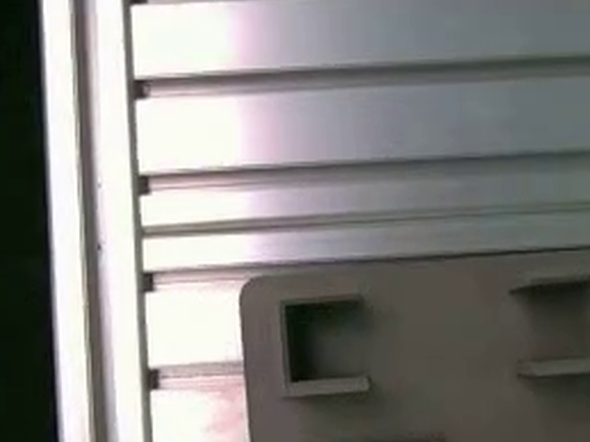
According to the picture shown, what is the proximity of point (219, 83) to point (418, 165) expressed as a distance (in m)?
0.089

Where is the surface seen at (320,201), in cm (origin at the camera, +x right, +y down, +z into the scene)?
(1.1, -0.7, 37.5)

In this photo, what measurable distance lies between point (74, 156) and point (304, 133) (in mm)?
95

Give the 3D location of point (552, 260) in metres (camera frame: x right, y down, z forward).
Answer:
(0.105, 0.016, 0.363)

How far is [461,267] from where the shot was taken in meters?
0.363

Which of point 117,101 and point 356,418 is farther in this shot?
point 117,101

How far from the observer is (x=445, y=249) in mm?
370

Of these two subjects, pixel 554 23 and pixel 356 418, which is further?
pixel 554 23

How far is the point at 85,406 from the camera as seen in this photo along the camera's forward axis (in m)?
0.365

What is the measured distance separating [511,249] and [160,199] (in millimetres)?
146

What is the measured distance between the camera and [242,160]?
378mm

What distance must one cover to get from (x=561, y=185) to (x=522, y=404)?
0.092 m

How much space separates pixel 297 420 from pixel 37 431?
0.915 m

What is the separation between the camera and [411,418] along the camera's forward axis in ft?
1.164

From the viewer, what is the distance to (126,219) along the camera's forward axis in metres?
0.376

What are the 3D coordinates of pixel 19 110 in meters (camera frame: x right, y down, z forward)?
(-0.365, -0.145, 1.237)

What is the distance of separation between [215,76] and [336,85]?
0.050 metres

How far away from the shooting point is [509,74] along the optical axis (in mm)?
379

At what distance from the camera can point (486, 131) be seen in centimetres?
37.6

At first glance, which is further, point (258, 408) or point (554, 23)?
point (554, 23)

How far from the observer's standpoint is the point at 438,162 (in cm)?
37.6
